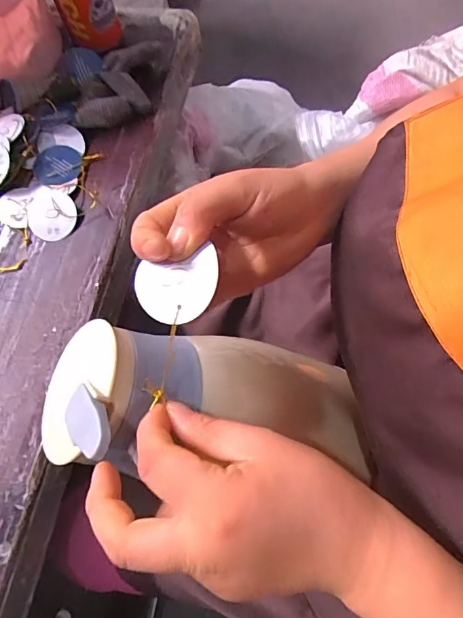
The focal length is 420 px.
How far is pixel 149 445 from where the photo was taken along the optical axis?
204 millimetres

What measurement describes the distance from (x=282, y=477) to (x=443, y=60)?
0.65 metres

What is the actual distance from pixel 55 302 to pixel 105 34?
348 mm

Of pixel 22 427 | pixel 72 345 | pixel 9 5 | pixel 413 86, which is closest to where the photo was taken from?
pixel 72 345

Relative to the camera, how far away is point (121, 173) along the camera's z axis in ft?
1.55

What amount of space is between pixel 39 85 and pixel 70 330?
0.31 m

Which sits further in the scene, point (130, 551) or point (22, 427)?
point (22, 427)

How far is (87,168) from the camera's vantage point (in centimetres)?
47.9

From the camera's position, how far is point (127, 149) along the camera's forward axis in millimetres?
485

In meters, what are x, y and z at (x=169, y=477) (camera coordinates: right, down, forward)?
(-0.026, 0.073, 0.191)

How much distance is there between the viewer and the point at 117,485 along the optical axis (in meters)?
0.21

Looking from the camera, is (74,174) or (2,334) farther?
(74,174)

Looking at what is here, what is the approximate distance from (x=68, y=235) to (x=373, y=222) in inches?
12.91

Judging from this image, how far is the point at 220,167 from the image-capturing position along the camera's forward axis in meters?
0.67

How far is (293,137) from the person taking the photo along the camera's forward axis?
2.173 ft

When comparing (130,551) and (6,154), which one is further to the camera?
(6,154)

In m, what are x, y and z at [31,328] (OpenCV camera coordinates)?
(-0.188, 0.017, 0.415)

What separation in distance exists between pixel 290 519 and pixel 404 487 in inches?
3.76

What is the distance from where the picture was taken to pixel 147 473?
19.7 cm

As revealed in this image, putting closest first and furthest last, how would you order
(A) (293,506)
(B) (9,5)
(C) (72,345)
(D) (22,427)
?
1. (A) (293,506)
2. (C) (72,345)
3. (D) (22,427)
4. (B) (9,5)

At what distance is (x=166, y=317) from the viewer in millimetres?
231

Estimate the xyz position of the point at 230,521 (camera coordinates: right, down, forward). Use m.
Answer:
(0.001, 0.087, 0.179)

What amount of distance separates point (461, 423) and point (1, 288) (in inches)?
16.49
